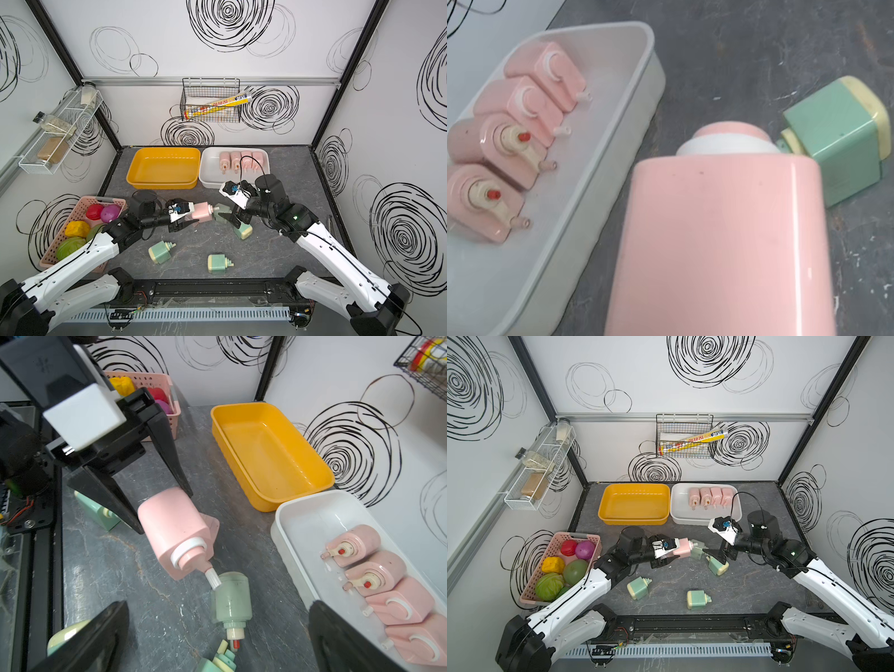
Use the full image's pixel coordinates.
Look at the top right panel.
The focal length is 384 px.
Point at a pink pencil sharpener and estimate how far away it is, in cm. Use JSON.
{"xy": [719, 296], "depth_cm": 8.4}
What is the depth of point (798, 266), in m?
0.087
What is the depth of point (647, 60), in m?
0.414
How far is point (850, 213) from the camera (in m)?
0.316
